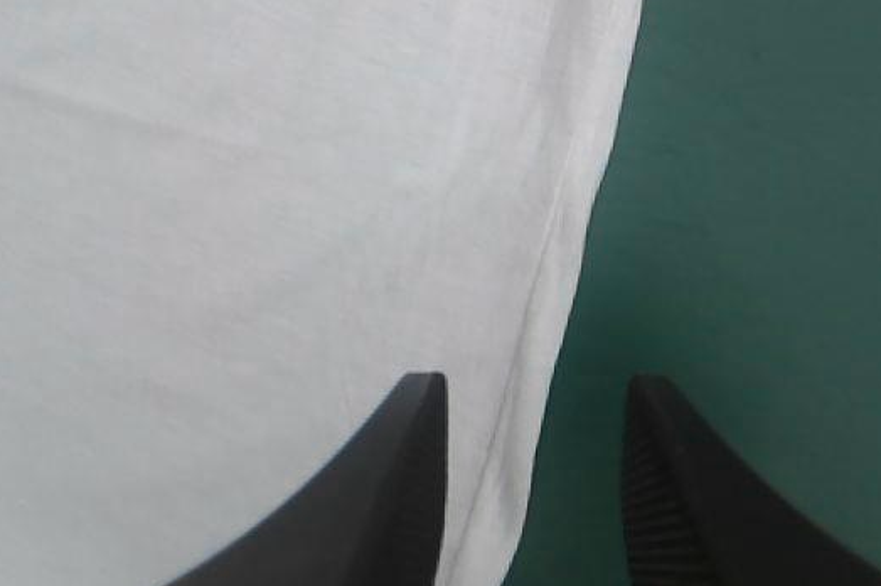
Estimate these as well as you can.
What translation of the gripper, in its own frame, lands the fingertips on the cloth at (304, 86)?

Left 2.7 inches; up 0.8 inches; forward 5.7 inches.

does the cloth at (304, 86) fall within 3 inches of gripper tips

No.

